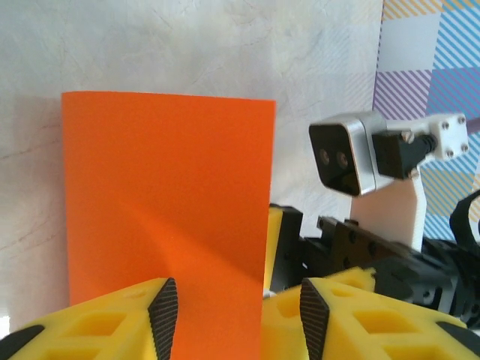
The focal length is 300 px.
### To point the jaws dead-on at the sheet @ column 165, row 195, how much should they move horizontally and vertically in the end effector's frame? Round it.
Shift 2 cm to the left and 3 cm up.

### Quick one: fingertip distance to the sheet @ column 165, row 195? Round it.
About 4 cm from the sheet @ column 165, row 195.

